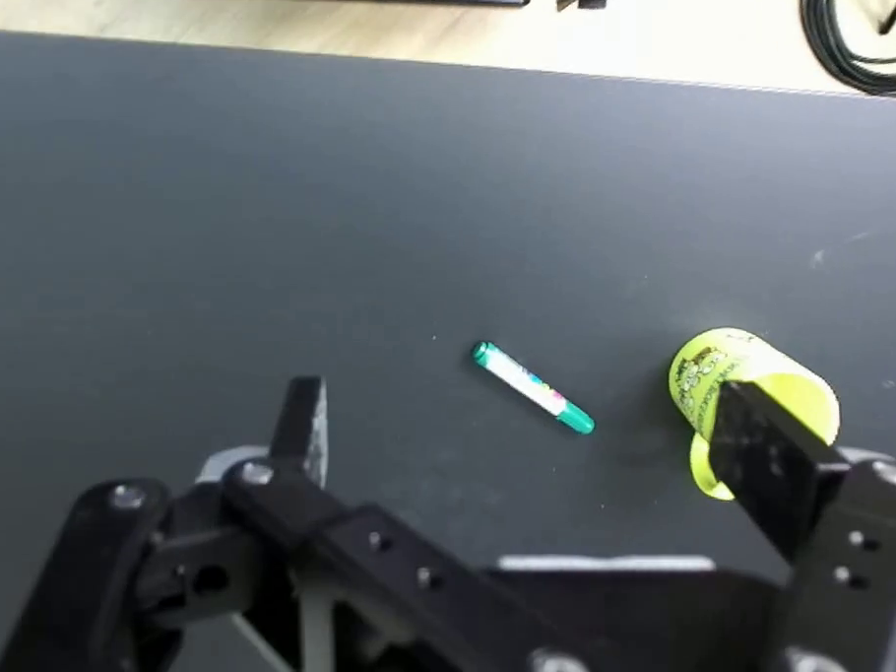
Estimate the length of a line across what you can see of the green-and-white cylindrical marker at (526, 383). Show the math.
True size ≈ 12.4 cm
Edges: (476, 347), (591, 431)
Apparent size = √((591 − 476)² + (431 − 347)²) = 142 px
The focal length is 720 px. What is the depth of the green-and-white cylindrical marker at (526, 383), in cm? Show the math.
Distance from the camera = focal length × true size / apparent size = 720 × 12.4 / 142 = 62.9 cm
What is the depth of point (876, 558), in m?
0.089
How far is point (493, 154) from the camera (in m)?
0.555
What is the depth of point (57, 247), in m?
0.587
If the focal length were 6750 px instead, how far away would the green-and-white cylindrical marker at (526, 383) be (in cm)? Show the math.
Distance from the camera = focal length × true size / apparent size = 6750 × 12.4 / 142 = 589.4 cm
